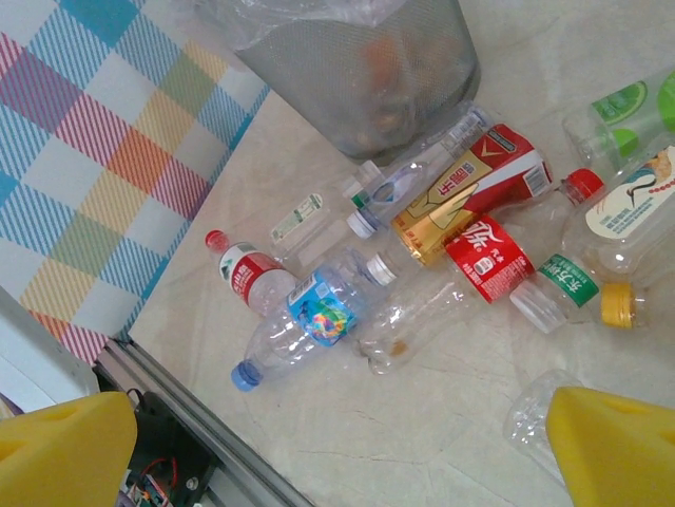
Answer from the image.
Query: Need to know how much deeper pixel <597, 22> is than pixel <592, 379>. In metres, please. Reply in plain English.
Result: 0.140 meters, approximately.
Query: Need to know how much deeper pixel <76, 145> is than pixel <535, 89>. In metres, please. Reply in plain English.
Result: 0.228 meters, approximately.
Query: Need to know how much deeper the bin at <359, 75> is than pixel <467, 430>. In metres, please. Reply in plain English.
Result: 0.081 meters, approximately.
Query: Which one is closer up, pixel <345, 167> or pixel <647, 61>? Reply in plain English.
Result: pixel <647, 61>
